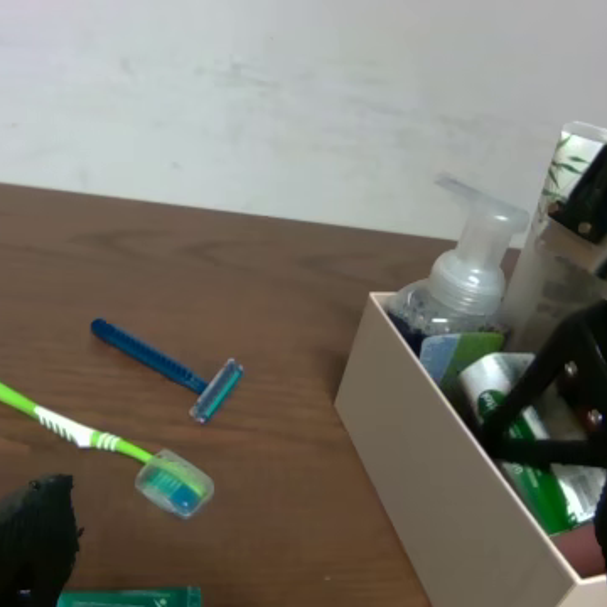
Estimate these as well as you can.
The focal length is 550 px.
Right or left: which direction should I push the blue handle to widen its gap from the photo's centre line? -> left
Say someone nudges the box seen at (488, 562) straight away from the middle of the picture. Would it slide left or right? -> right
